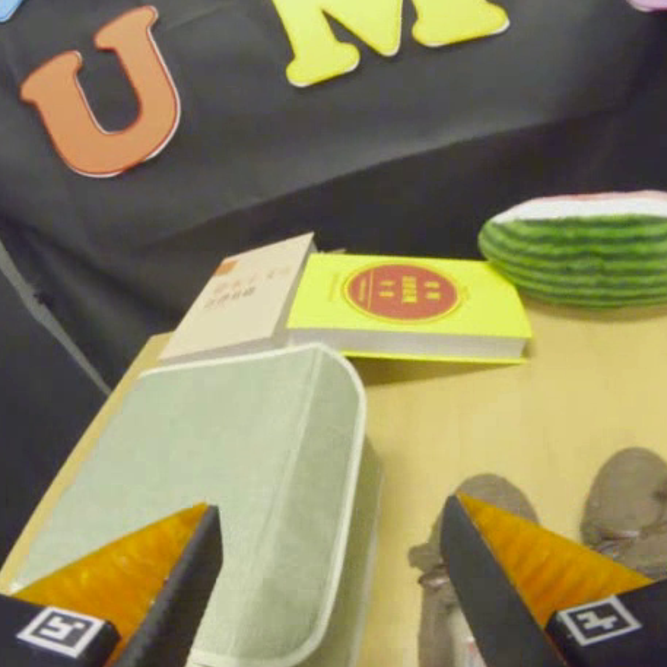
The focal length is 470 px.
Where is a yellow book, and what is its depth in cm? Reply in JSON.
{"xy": [412, 307], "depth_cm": 50.6}
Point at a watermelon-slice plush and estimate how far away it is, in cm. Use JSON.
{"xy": [600, 250], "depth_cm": 42.2}
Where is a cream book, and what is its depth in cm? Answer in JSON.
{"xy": [244, 304], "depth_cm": 57.9}
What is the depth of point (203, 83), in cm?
64.0
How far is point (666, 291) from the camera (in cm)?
40.9
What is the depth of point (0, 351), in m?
0.834
